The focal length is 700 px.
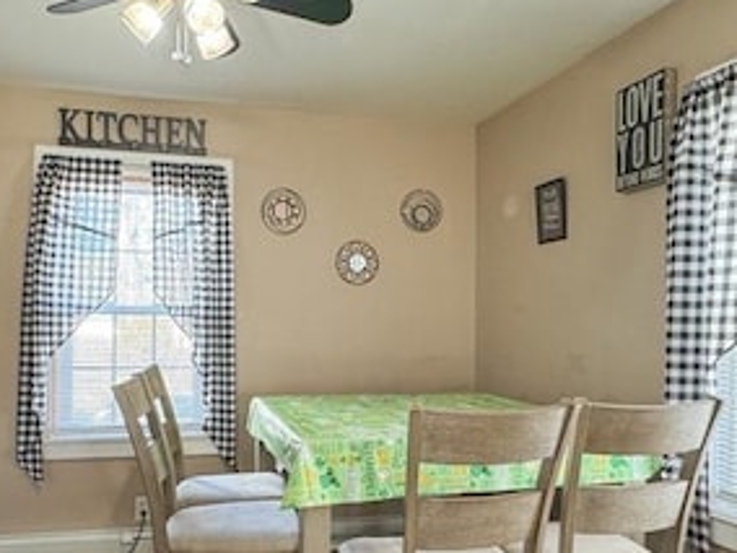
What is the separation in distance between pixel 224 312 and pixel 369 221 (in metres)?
0.96

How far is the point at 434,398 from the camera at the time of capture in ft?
11.0

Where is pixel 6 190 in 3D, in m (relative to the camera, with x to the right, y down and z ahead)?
(-1.77, -0.40, 3.43)

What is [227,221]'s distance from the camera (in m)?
3.66

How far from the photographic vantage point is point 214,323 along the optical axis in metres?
3.59

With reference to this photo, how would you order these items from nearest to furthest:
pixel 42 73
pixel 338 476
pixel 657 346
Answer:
pixel 338 476
pixel 657 346
pixel 42 73

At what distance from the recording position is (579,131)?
3125 mm

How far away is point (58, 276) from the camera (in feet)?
11.1

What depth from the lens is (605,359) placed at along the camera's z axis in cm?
283

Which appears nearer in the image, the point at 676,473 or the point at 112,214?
the point at 676,473

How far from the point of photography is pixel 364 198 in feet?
13.0

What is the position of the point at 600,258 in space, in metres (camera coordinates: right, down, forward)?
(0.93, -0.06, 2.91)

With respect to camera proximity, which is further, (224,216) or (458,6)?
(224,216)

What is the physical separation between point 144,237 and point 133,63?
856 mm

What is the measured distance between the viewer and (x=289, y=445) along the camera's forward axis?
2.06 m

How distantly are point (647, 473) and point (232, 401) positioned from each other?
211 cm

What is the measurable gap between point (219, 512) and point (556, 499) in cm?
112

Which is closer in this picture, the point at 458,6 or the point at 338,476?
the point at 338,476

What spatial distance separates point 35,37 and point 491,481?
2464 mm

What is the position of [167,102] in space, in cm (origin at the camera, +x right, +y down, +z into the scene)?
(-104, -87, 368)

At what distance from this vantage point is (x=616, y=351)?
9.10ft

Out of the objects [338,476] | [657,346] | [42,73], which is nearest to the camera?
[338,476]

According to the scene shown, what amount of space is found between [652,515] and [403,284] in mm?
2326
